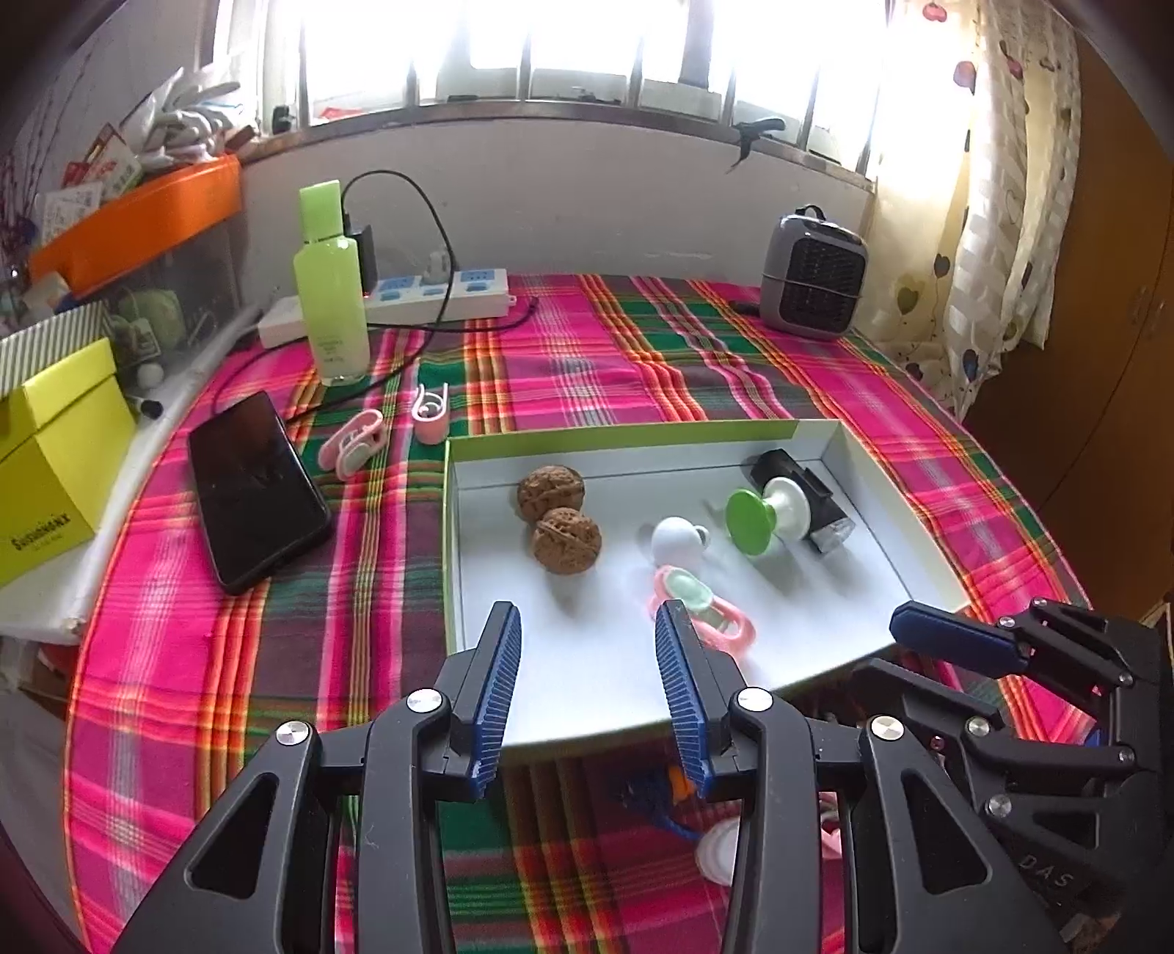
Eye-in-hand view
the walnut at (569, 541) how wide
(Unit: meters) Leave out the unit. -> 0.030
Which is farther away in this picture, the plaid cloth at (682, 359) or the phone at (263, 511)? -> plaid cloth
